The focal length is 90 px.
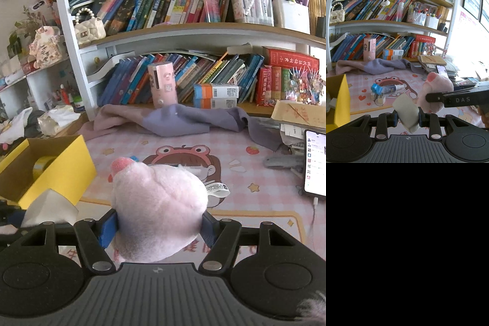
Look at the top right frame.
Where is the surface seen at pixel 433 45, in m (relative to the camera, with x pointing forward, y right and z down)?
(0.778, 0.233, -0.327)

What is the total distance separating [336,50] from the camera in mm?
505

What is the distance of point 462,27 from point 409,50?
98.8 centimetres

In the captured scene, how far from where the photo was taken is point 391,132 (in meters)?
0.258

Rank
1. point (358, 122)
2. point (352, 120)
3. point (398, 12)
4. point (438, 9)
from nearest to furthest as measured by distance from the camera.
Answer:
point (358, 122) → point (352, 120) → point (398, 12) → point (438, 9)

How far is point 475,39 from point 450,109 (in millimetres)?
1589

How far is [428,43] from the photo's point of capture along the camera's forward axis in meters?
0.730

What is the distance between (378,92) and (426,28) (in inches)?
22.07

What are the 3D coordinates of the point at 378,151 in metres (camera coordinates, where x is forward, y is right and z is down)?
(0.042, -0.018, 0.042)

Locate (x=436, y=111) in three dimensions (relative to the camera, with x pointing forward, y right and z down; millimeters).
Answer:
(189, 62, 64)

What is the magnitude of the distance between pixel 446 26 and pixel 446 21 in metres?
0.050

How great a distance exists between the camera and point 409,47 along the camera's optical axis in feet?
2.424

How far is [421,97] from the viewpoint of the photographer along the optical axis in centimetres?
19.7

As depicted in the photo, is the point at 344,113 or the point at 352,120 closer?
the point at 344,113

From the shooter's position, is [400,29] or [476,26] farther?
[476,26]

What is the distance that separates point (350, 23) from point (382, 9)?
235 mm

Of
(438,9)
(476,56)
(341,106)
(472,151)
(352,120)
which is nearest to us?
(472,151)

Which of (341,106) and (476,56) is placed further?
(476,56)

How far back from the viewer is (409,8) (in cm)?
51.2

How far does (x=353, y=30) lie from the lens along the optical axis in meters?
0.604

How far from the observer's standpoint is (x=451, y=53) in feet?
3.887

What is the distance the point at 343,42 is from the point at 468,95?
0.718m

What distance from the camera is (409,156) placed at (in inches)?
1.59
